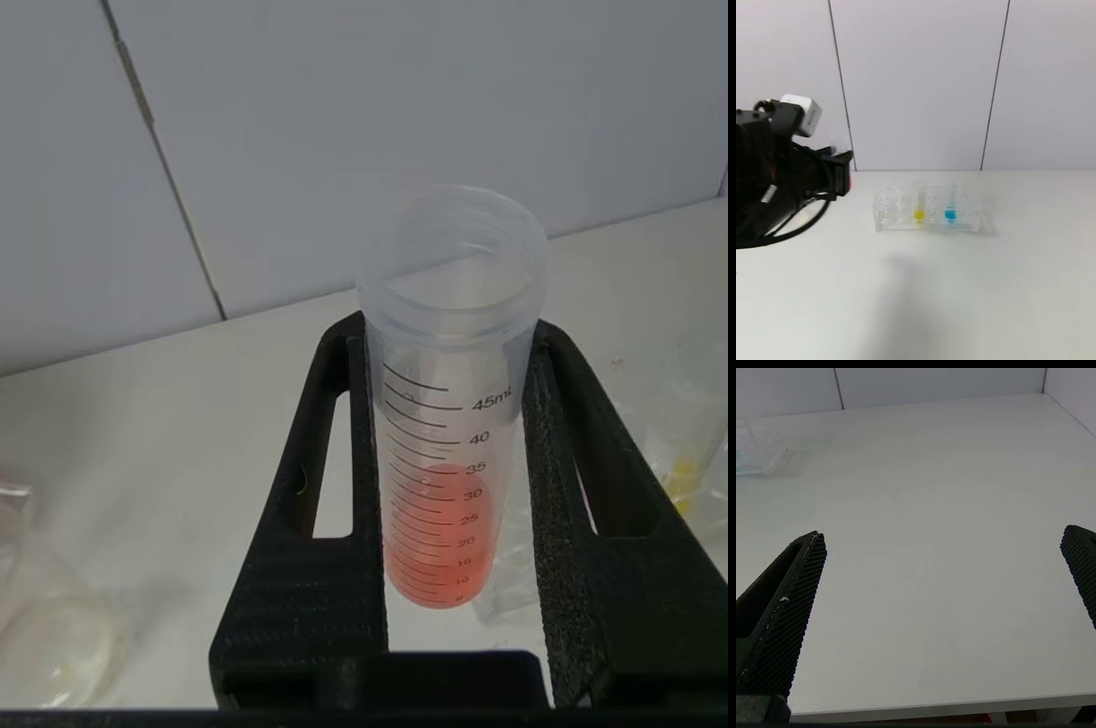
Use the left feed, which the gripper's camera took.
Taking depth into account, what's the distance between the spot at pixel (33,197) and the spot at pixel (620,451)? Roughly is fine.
39 centimeters

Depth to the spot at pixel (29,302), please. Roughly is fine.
44 centimeters

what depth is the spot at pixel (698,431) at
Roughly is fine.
36 centimeters

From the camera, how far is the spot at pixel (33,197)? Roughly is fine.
39 centimeters

